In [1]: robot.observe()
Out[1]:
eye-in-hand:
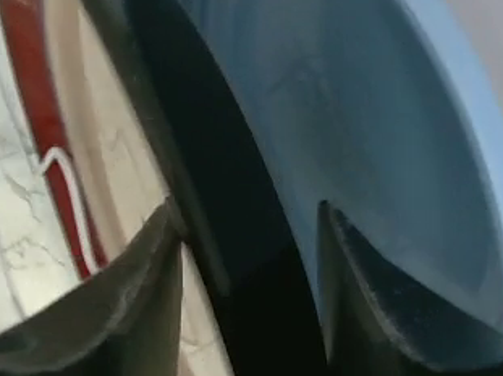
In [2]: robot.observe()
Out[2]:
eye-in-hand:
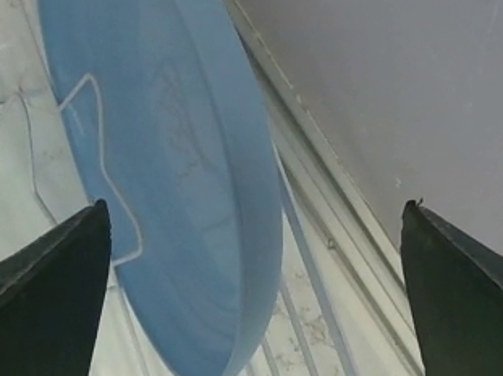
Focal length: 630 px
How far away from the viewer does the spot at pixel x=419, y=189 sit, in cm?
38.2 cm
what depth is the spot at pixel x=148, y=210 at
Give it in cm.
27.2 cm
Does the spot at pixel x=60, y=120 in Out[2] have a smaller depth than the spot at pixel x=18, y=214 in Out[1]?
no
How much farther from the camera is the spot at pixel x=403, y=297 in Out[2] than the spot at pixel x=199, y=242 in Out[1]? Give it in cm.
30.1 cm
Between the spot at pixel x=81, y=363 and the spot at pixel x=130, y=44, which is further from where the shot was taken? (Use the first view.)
the spot at pixel x=130, y=44
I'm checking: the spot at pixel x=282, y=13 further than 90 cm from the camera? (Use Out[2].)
no
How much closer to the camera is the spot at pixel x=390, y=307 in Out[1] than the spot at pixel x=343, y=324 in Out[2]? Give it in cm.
30.2 cm
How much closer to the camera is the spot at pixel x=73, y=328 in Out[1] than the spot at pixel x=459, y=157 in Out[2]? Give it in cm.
25.6 cm
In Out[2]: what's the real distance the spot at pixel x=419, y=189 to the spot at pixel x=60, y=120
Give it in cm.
21.4 cm
